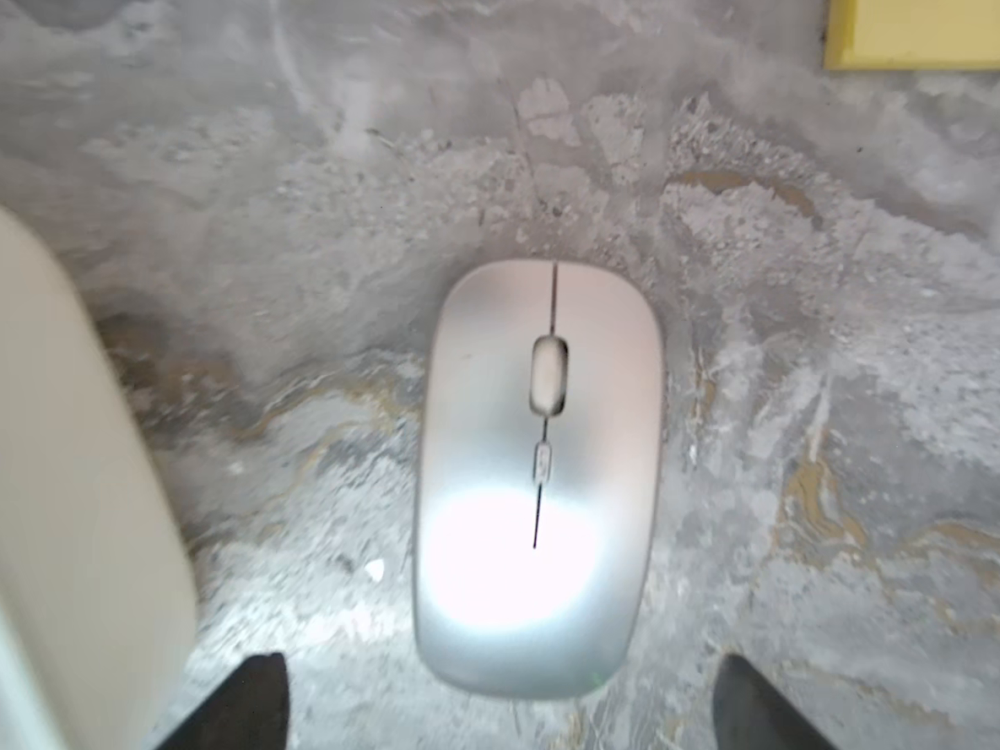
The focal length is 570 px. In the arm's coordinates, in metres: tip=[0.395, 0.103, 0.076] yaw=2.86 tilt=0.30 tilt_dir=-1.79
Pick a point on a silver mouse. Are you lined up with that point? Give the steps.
Silver mouse: at (542, 475)
Where the gripper would land: (507, 551)
Error right in the image ≈ 0.008 m
Error up in the image ≈ 0.018 m
Image right, in the arm's axes = (cos(yaw), sin(yaw)) = (cos(2.86), sin(2.86)) = (-0.961, 0.278)
Image up, in the arm's axes = (-sin(yaw), cos(yaw)) = (-0.278, -0.961)
Move = error right × image right + error up × image up = 0.008 × (-0.961, 0.278) + 0.018 × (-0.278, -0.961) = (-0.013, -0.015) m
Target = tip + move = (0.395, 0.103) + (-0.013, -0.015) = (0.382, 0.088) m
Distance to move = √((-0.013)² + (-0.015)²) = 0.01985 m
Lined up (within 0.02 m)? 0.01985 < 0.02, so yes
